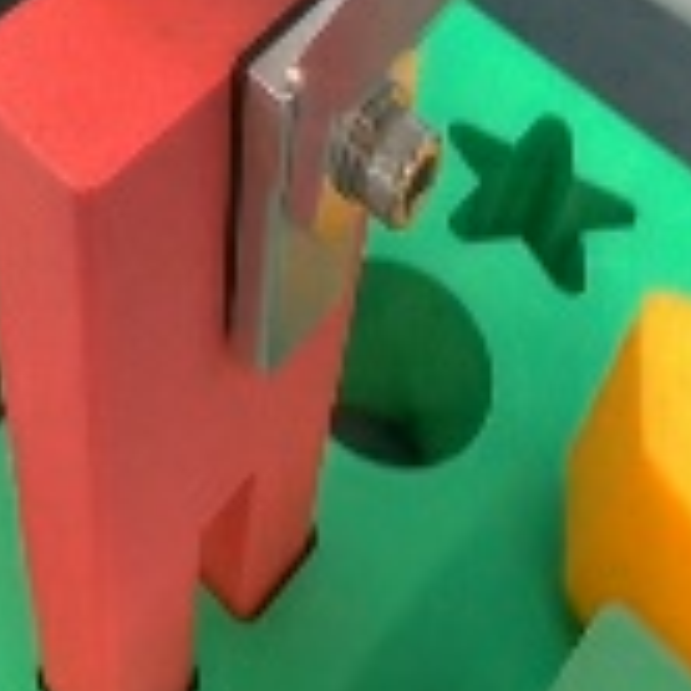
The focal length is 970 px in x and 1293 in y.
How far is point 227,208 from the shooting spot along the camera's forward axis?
129 mm

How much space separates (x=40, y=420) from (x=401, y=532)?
4.45 inches

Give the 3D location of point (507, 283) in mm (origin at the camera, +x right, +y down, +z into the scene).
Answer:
(42, -12, 276)

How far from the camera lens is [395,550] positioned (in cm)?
22.7

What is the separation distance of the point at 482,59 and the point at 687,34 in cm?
9.3

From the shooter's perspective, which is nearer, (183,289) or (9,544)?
(183,289)

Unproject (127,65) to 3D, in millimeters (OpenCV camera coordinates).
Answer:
(-26, -25, 114)

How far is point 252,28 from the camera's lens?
0.119 meters

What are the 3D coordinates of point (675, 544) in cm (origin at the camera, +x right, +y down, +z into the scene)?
(5.8, 2.7, 18.8)

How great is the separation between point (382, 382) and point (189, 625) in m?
0.120

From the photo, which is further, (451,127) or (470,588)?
(451,127)

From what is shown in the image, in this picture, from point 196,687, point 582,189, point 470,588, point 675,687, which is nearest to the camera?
point 675,687

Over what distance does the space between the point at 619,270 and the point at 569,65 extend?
0.122 metres

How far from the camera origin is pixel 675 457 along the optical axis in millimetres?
189

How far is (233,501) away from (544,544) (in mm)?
82

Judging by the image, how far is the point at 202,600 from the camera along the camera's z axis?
21.0 cm

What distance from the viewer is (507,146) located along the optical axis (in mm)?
307

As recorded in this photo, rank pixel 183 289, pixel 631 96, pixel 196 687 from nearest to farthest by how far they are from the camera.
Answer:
pixel 183 289 < pixel 196 687 < pixel 631 96

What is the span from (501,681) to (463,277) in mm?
89

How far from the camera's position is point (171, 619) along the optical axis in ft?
0.588

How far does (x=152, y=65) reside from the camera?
0.375 ft

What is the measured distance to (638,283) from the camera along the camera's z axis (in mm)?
285

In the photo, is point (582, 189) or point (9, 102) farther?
point (582, 189)
